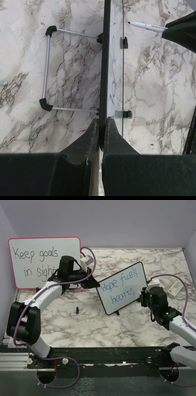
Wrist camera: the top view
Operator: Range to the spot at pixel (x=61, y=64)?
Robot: 0.333 m
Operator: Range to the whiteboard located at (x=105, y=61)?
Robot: 0.141 m
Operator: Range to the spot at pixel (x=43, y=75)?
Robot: 0.314 m
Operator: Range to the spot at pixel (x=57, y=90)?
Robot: 0.318 m
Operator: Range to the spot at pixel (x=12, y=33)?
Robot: 0.309 m
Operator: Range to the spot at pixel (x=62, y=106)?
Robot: 0.315 m
